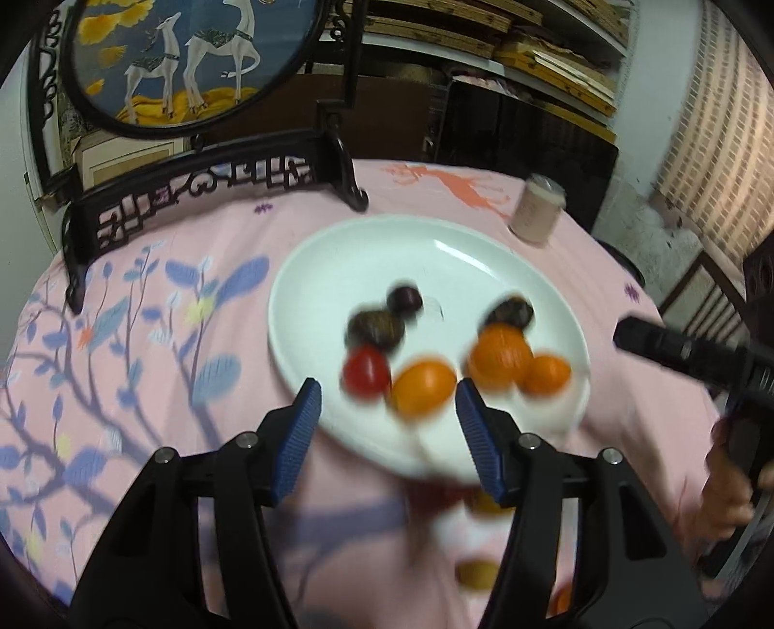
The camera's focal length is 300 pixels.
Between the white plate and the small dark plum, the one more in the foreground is the small dark plum.
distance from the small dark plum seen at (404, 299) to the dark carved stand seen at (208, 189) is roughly 27.2 centimeters
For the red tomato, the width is 2.9 centimeters.
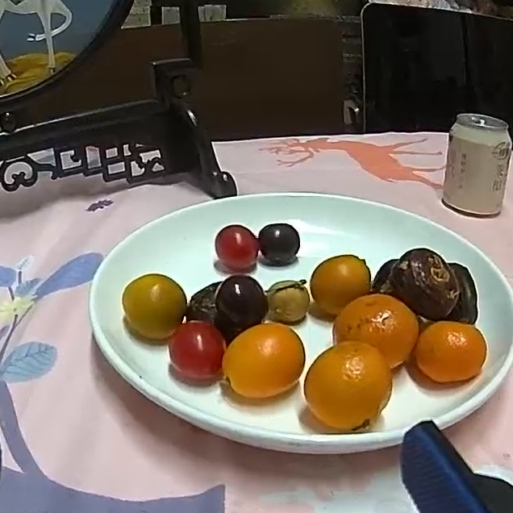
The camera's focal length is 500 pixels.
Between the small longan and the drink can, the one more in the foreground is the small longan.
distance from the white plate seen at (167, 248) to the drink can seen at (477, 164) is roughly 29.5 centimeters
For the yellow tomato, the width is 3.5 centimeters.
